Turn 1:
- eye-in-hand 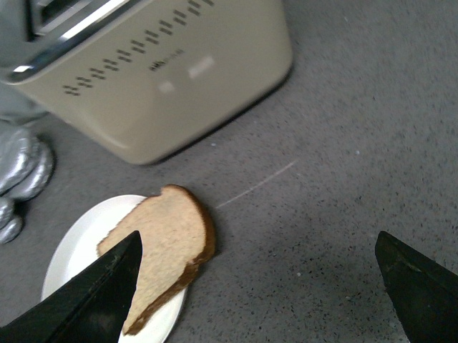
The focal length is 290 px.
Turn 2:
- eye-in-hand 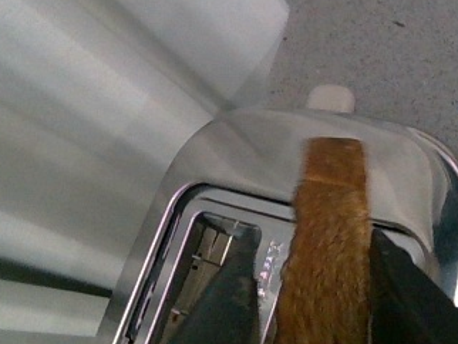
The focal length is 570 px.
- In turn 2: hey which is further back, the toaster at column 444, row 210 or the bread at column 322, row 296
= toaster
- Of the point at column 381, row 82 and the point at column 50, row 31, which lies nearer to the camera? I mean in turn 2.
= point at column 50, row 31
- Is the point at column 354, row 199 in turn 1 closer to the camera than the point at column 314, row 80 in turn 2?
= Yes.
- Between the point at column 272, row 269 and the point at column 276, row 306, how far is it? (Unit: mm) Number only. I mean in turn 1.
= 32
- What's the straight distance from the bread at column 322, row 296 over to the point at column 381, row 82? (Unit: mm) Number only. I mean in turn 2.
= 366
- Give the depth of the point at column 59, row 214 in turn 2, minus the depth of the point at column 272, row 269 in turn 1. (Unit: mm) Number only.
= 116
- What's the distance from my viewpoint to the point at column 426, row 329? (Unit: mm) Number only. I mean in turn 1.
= 79
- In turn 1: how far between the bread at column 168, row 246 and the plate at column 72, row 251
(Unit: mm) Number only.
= 150
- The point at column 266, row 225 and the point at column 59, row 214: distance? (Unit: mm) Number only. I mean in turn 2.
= 194
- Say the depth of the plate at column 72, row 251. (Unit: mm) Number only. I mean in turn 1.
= 343
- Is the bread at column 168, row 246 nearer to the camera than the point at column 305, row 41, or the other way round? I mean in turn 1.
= bread at column 168, row 246
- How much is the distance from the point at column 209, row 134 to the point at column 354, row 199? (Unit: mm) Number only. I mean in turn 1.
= 180
